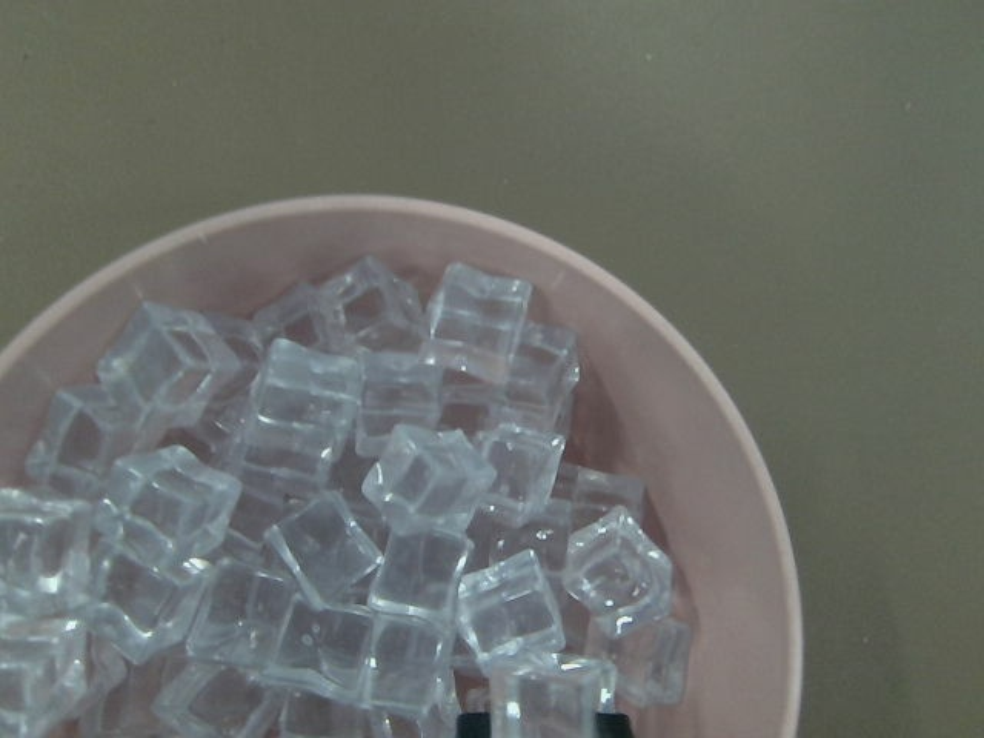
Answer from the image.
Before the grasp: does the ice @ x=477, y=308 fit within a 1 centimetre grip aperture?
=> No
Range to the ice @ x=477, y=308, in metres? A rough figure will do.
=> The camera is separated from the ice @ x=477, y=308 by 0.19 metres.
